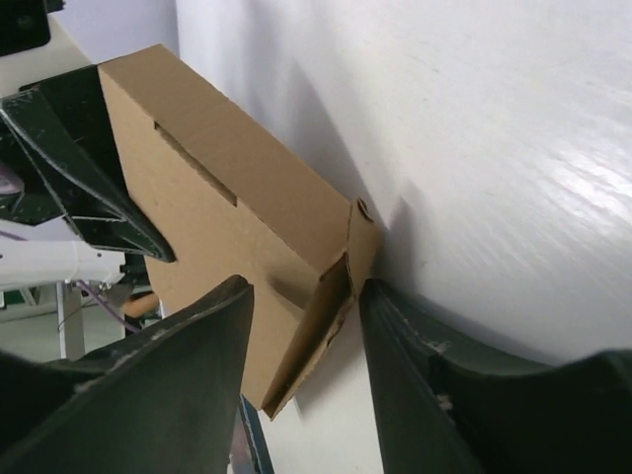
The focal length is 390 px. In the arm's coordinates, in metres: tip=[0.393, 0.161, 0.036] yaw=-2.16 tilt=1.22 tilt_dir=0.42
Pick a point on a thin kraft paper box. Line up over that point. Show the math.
Thin kraft paper box: pixel (238, 204)
Where the gripper would land: (307, 282)
Error right in the picture: about -0.007 m
Error up in the picture: about 0.032 m
Picture right, in the arm's axes = (cos(yaw), sin(yaw)) = (cos(-2.16), sin(-2.16)) = (-0.556, -0.831)
Picture up, in the arm's axes = (-sin(yaw), cos(yaw)) = (0.831, -0.556)
Move = error right * picture right + error up * picture up = -0.007 * (-0.556, -0.831) + 0.032 * (0.831, -0.556) = (0.030, -0.012) m
New position = tip + move = (0.393, 0.161) + (0.030, -0.012) = (0.423, 0.149) m
Distance to move = sqrt(0.030^2 + (-0.012)^2) = 0.032 m
Already lined up (within 0.02 m)? 0.032 >= 0.02, so no
